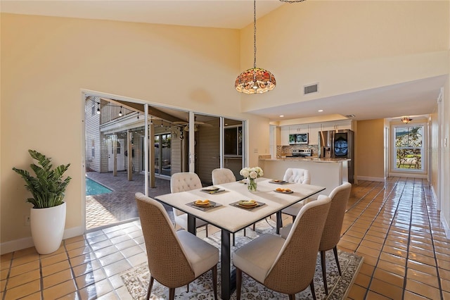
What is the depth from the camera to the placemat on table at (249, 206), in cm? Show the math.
Opposite edges: (229, 204), (265, 205)
Actual span across the view ~ 33.7 cm
Span in pixels = sqrt((265 - 229)**2 + (205 - 204)**2) = 36 px
Focal length ~ 190 px
Distance = focal length * actual span / span in pixels = 190 * 33.7 / 36 = 177.9 cm
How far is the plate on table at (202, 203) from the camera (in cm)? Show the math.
Opposite edges: (193, 203), (215, 203)
Actual span across the view ~ 21.6 cm
Span in pixels = 215 - 193 = 22 px
Distance = focal length * actual span / span in pixels = 190 * 21.6 / 22 = 186.5 cm
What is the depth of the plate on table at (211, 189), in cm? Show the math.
Opposite edges: (201, 189), (219, 188)
Actual span across the view ~ 24.0 cm
Span in pixels = sqrt((219 - 201)**2 + (189 - 188)**2) = 18 px
Distance = focal length * actual span / span in pixels = 190 * 24.0 / 18 = 253.3 cm
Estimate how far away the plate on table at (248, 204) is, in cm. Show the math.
Opposite edges: (237, 204), (257, 204)
Actual span across the view ~ 18.8 cm
Span in pixels = 257 - 237 = 20 px
Distance = focal length * actual span / span in pixels = 190 * 18.8 / 20 = 178.6 cm
